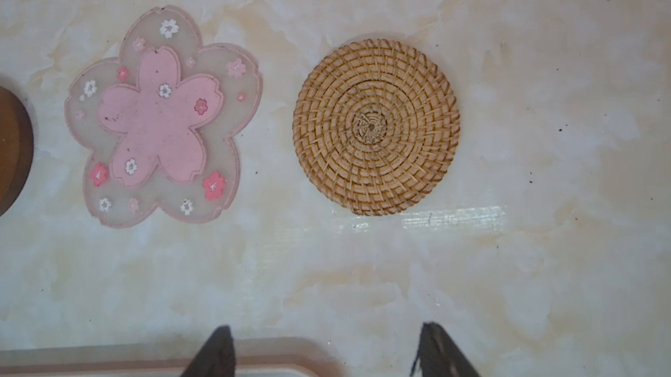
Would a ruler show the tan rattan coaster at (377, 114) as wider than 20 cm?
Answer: Nope.
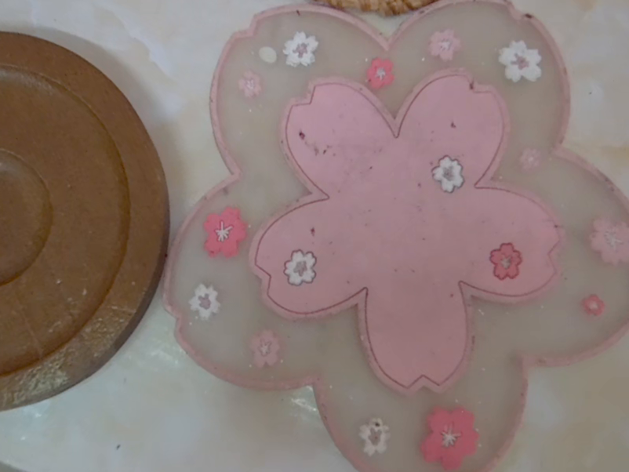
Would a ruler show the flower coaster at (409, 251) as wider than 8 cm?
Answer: Yep.
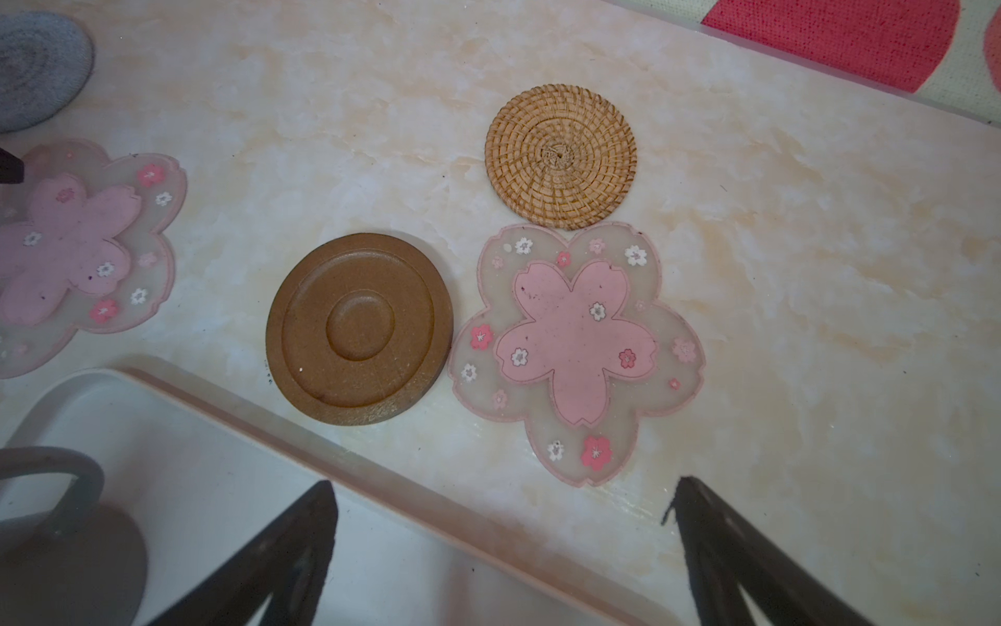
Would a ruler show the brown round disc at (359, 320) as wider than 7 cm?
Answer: Yep.
